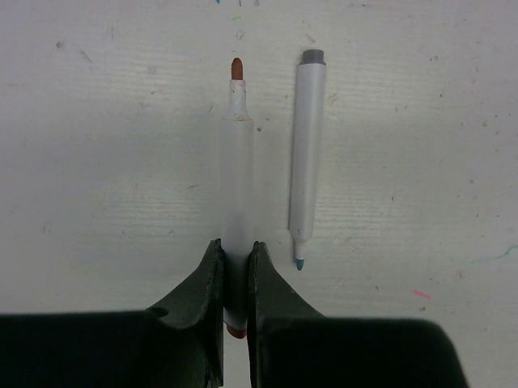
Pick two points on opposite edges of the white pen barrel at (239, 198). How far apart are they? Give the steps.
Physical size ≈ 1.1 cm
Edge pixels: (222, 198), (253, 198)
Apparent size = 253 − 222 = 31 px
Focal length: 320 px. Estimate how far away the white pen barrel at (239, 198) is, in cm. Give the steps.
Depth = focal length × physical size ÷ apparent size = 320 × 1.1 ÷ 31 = 11.4 cm
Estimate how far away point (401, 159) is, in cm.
16.7
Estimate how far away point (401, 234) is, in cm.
17.7
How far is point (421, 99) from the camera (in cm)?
16.0
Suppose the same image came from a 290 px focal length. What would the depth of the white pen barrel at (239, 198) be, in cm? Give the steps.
Depth = focal length × physical size ÷ apparent size = 290 × 1.1 ÷ 31 = 10.3 cm
